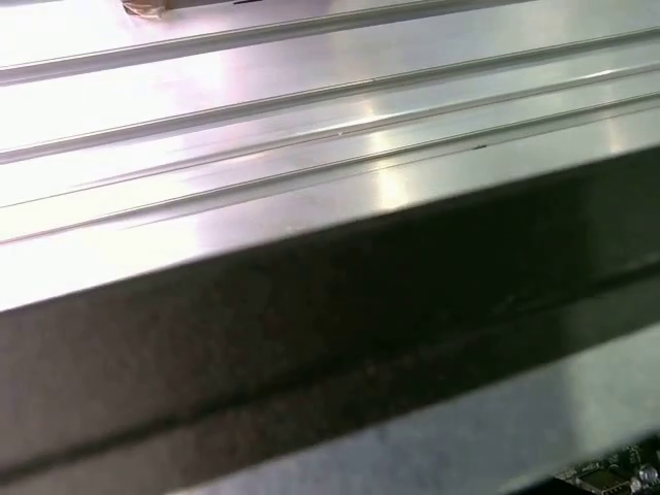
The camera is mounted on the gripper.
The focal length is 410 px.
Compare the depth of the spot at (507, 28) and the spot at (353, 394). Which is farther?
spot at (507, 28)
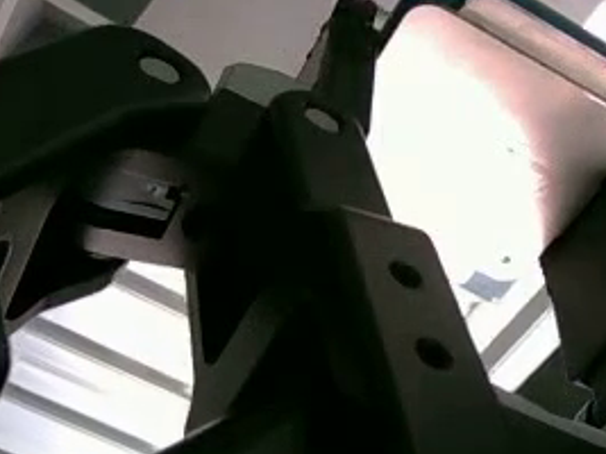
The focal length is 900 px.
Compare the depth of the spot at (486, 160) and the spot at (330, 89). Which is farther?
spot at (486, 160)
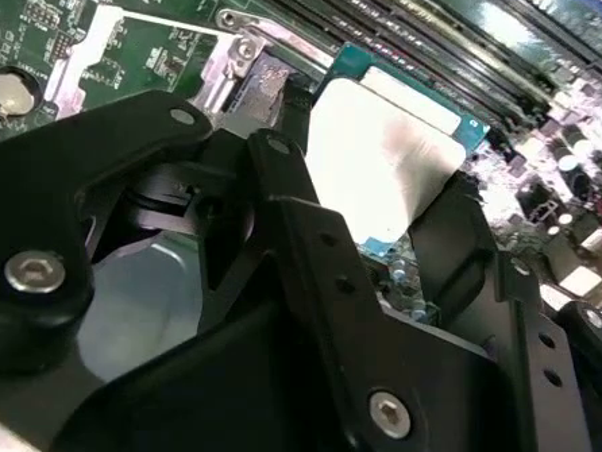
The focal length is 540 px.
Compare the depth of the spot at (27, 170) and the spot at (157, 312). Which is farther?
spot at (157, 312)
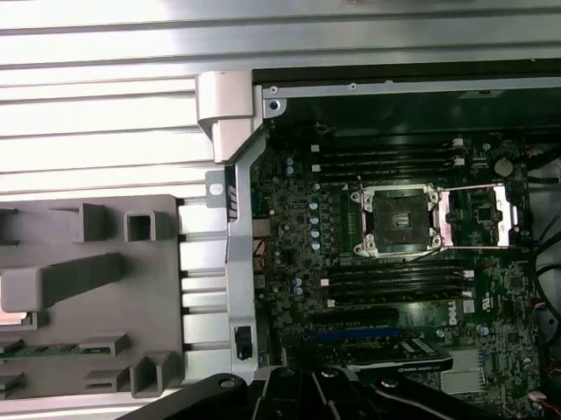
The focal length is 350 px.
Compare the depth of the spot at (507, 168) and the spot at (219, 381). Which is farther?
spot at (507, 168)
